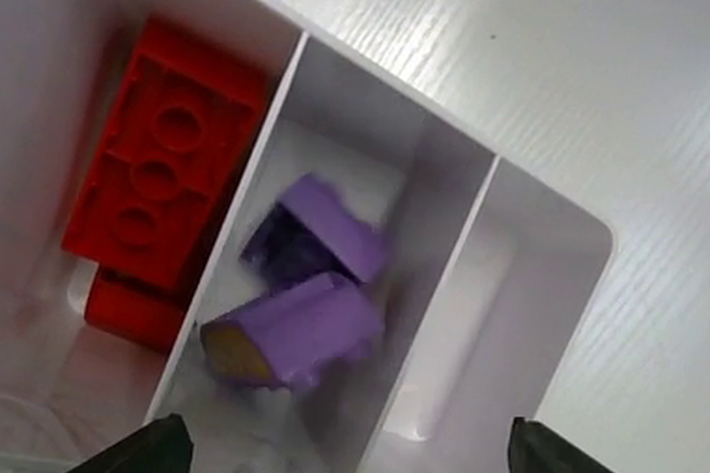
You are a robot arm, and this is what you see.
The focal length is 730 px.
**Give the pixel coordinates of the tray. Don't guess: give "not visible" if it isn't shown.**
(x=550, y=296)

